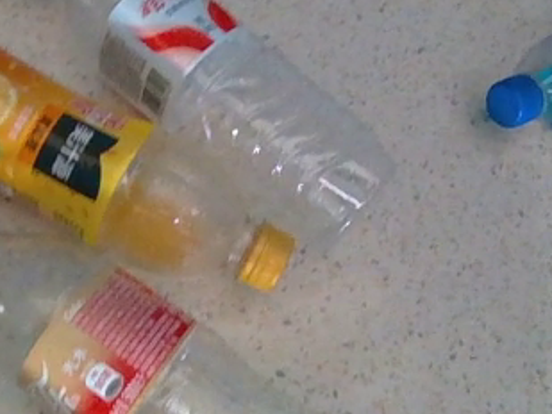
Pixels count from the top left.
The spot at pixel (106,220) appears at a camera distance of 30cm.
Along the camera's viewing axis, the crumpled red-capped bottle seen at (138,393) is 26cm out.
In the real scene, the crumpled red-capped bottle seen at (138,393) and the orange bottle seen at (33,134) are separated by 12cm, point to point.
